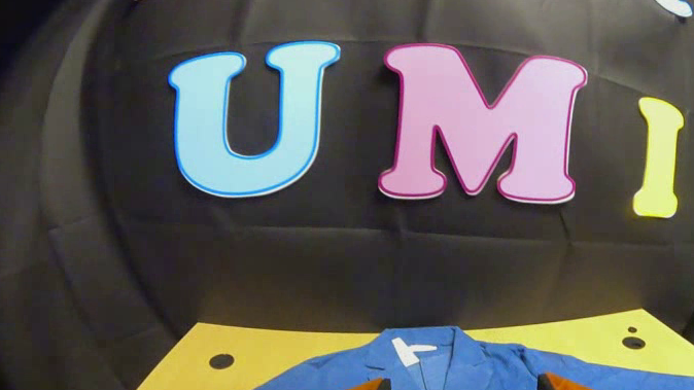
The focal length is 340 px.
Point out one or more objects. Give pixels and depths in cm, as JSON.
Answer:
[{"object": "yellow table", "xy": [213, 382], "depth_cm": 47.7}]

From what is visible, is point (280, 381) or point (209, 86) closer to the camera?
point (280, 381)

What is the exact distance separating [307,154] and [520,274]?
494 millimetres

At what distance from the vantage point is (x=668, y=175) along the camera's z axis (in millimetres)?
475

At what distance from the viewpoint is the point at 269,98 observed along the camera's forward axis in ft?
1.93

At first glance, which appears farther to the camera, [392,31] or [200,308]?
[200,308]

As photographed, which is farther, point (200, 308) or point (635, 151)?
point (200, 308)

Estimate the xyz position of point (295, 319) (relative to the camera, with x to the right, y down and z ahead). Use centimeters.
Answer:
(-12.8, 29.3, 66.5)

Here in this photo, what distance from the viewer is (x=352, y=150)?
58.3 centimetres

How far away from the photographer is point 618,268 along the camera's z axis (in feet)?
1.76

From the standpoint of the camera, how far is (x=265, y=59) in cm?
57.9

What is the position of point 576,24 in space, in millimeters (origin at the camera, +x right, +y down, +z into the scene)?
(407, -427, 468)

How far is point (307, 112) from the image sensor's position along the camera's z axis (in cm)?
58.0

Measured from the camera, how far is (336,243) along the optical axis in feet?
2.03

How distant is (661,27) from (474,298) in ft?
2.92

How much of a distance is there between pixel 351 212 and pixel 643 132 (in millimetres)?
644

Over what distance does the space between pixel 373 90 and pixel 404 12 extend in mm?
185

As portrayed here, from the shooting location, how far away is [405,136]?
562 millimetres
